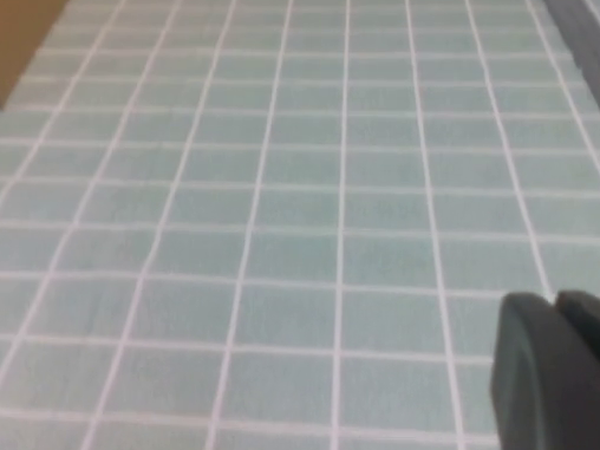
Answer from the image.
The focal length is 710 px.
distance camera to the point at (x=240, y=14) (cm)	58
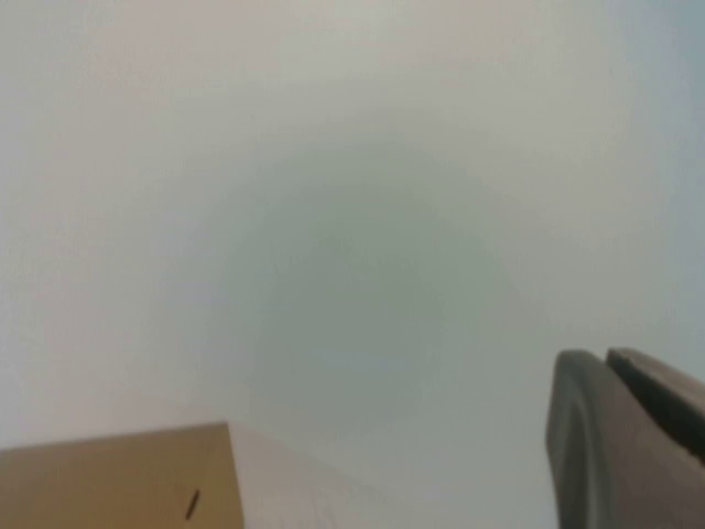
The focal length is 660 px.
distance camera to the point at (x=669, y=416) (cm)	9
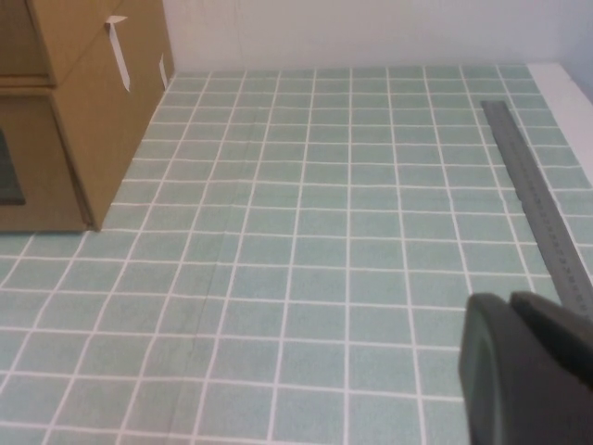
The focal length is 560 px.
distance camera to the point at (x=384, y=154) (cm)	60
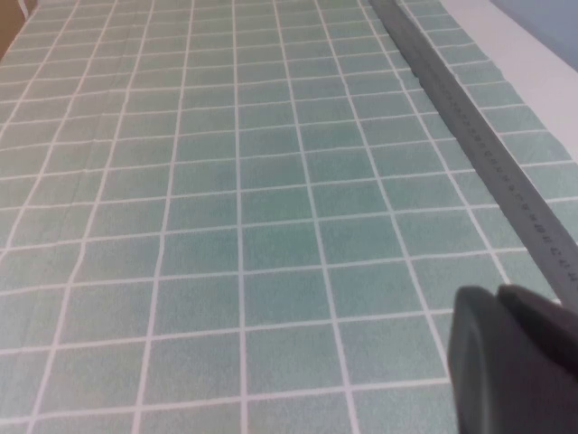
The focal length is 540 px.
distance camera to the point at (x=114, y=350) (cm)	28
